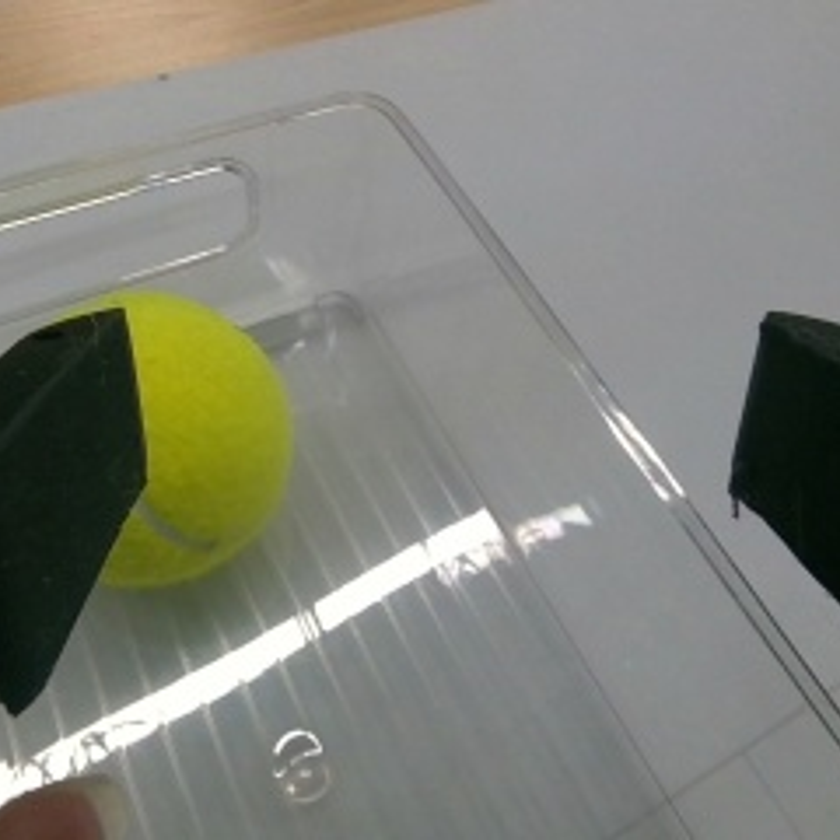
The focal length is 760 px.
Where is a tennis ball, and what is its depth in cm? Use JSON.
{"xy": [215, 400], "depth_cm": 16.3}
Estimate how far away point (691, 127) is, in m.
0.315
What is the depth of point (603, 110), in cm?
31.5
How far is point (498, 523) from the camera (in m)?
0.214
